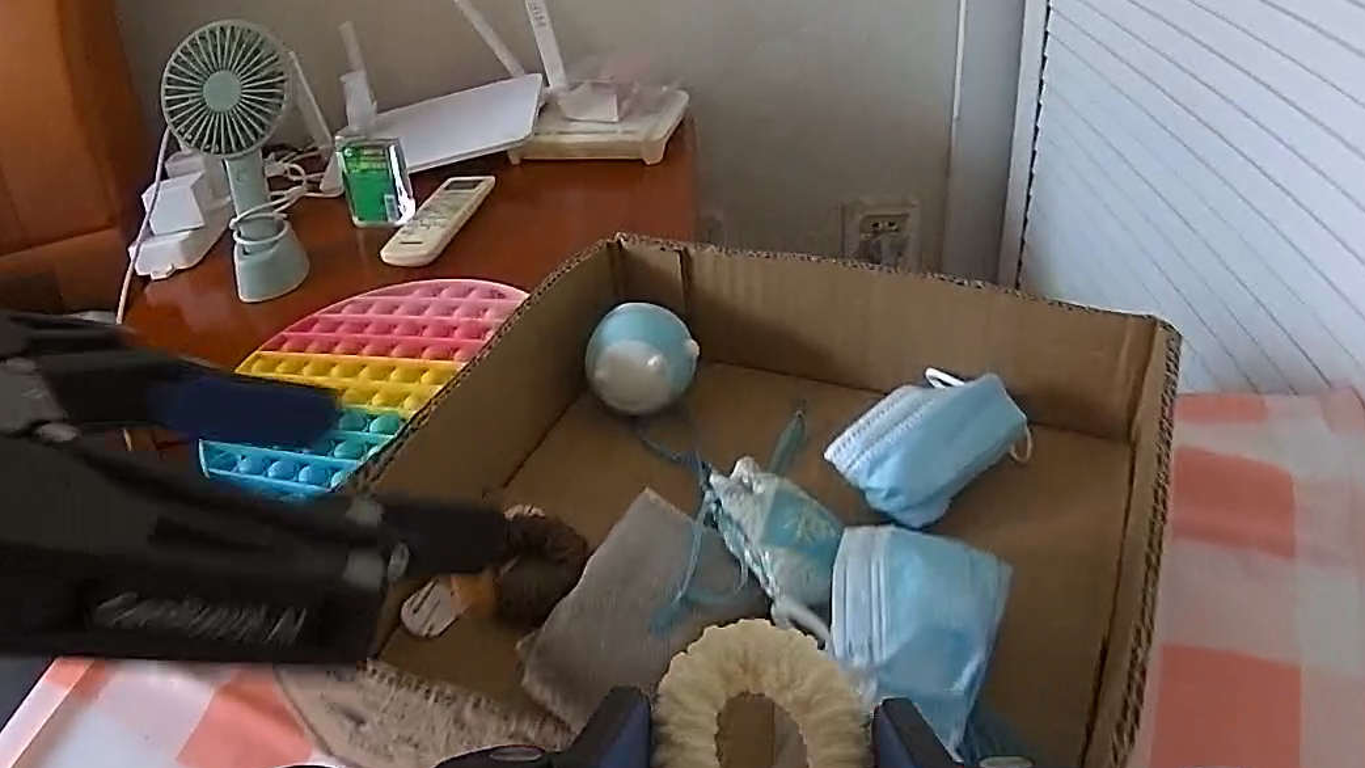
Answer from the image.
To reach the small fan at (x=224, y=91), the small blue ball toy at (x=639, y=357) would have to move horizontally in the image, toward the left.
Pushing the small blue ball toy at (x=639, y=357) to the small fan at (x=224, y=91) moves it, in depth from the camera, farther
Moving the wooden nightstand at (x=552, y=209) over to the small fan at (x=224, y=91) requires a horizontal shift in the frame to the left.
